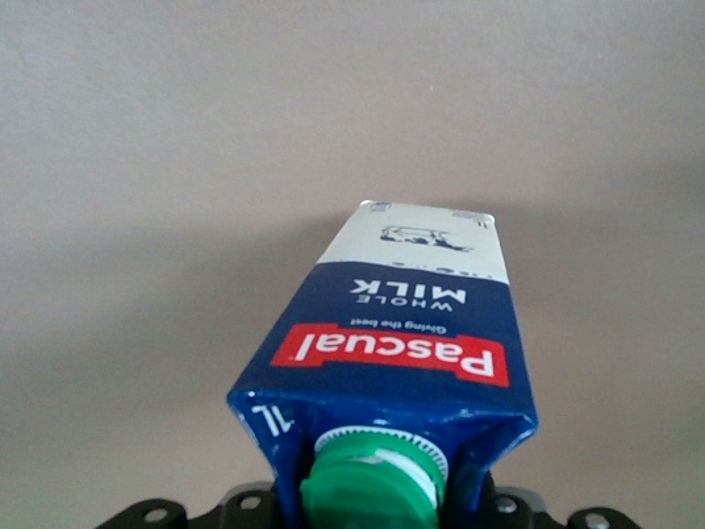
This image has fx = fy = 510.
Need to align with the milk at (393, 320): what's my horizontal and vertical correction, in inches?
0.1 right; 2.2 up
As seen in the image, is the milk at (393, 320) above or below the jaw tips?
above
